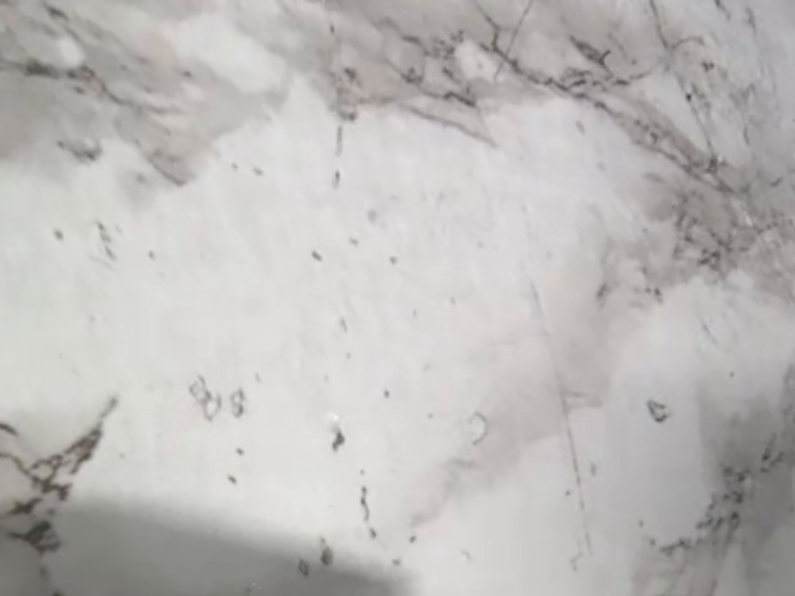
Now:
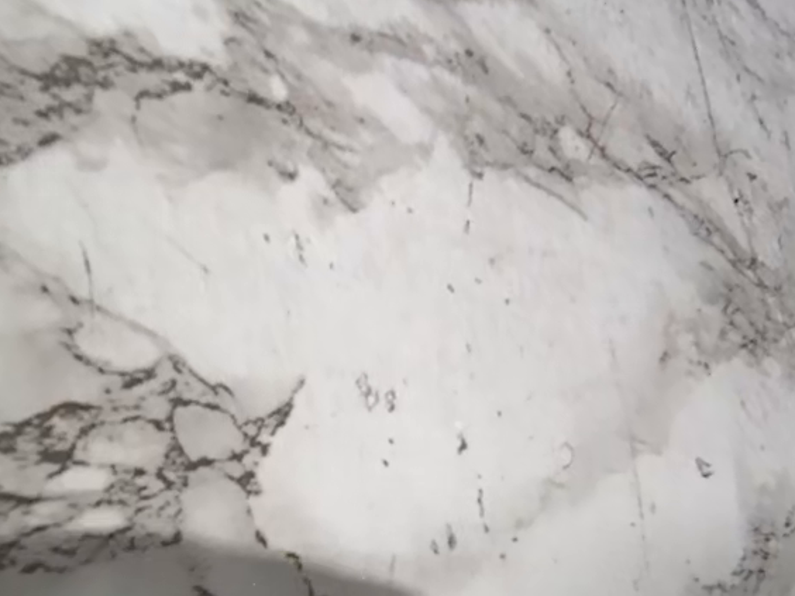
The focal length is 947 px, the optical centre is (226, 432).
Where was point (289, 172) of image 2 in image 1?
[88, 151]
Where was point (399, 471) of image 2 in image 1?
[252, 484]
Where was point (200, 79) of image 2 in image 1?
out of view
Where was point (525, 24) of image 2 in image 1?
out of view
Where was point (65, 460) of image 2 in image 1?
out of view
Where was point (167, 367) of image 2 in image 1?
out of view
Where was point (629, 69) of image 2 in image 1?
out of view
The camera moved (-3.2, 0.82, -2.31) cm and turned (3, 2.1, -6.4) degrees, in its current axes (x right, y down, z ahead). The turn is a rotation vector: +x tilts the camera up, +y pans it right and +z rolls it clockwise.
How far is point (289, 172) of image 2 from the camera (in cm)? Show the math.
In image 1: (88, 151)
Lens distortion: small, but non-square pixels can throw off triangulation
Estimated depth ≈ 16.2 cm
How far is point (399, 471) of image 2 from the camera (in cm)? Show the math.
In image 1: (252, 484)
Lens distortion: small
Corrected for the turn = (252, 484) rotated by (-3, -2.1, 6.4) degrees = (209, 534)
Shift in x = 209 − 399 = -190 px
Pixels from centre = 209 − 226 = -17 px
Depth = (focal length × move right − pixels from centre × move ahead) / shift = (947 × (-3.2) − (-17) × (-2.31)) / (-190) = (-3030.4 − 39.27) / (-190) = -3069.67 / (-190) = 16.2 cm
